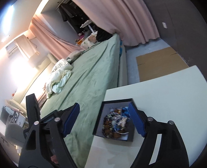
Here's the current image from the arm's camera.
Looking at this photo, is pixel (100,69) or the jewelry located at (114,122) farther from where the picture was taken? pixel (100,69)
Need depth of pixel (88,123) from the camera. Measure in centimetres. 30.4
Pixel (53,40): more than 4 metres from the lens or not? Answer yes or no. No
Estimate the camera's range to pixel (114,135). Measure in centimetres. 18.9
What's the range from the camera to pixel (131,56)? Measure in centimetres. 131.6
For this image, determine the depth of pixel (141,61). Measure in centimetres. 106.3
